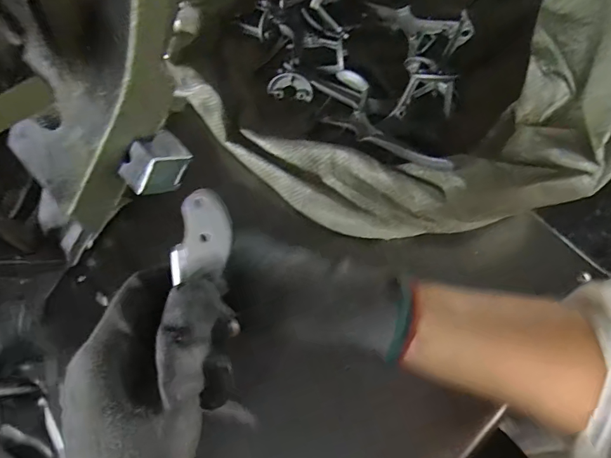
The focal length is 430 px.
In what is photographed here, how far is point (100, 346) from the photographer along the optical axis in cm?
18.4

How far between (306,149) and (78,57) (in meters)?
0.233

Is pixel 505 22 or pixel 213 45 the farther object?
pixel 505 22

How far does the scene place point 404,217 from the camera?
34.9 cm

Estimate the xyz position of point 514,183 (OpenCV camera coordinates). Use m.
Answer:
(0.156, -0.034, 0.310)

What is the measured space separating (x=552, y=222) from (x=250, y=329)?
32.6 centimetres

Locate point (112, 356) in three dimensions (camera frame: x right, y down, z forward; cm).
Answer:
(-8.1, 5.4, 18.3)

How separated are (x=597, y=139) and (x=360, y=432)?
0.293 m

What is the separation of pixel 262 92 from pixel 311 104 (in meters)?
0.051

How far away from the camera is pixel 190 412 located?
0.186 m

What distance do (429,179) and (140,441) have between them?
26.6cm

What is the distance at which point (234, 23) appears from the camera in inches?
19.04

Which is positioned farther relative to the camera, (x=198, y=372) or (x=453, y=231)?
(x=453, y=231)

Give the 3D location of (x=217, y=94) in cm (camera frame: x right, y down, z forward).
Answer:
(-8.3, -12.8, 40.7)

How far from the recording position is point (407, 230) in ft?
1.168

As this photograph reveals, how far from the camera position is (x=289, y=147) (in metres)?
0.380

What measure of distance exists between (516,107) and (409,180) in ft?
0.445

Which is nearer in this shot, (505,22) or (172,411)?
(172,411)

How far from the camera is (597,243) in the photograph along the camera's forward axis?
39.7 centimetres

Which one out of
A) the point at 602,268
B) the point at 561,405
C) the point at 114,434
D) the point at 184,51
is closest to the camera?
the point at 114,434

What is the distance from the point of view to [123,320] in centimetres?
19.3

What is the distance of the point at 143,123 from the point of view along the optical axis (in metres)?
0.171

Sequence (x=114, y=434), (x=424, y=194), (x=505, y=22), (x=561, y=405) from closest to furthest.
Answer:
(x=114, y=434)
(x=561, y=405)
(x=424, y=194)
(x=505, y=22)
